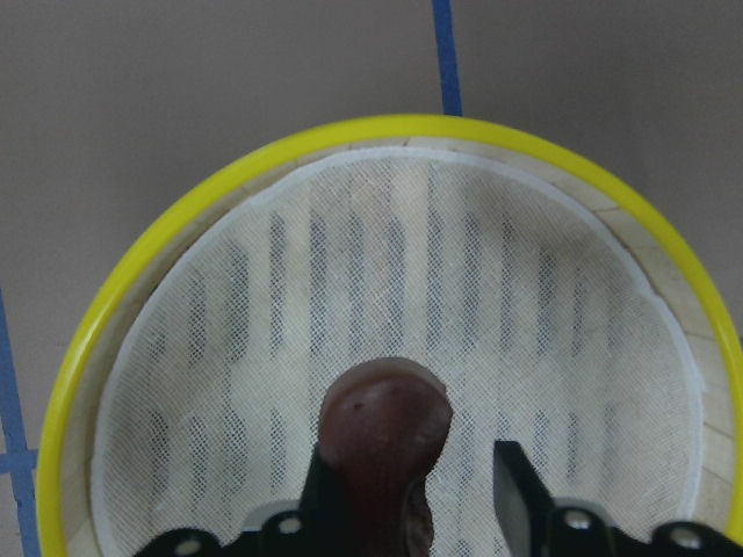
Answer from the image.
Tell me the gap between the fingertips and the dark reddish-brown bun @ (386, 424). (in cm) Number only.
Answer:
3.5
